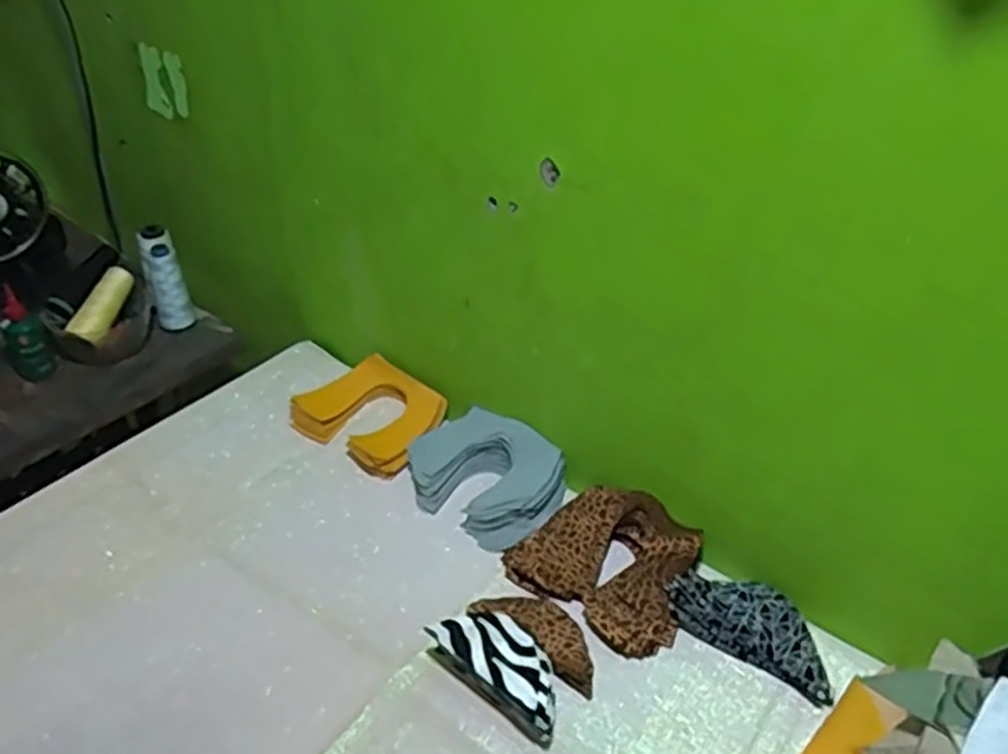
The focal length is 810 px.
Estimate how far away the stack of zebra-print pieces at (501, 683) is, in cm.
66.9
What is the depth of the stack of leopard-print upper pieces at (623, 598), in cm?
76.5
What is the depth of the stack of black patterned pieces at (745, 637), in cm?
72.0
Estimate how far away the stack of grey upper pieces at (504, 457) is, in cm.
84.5
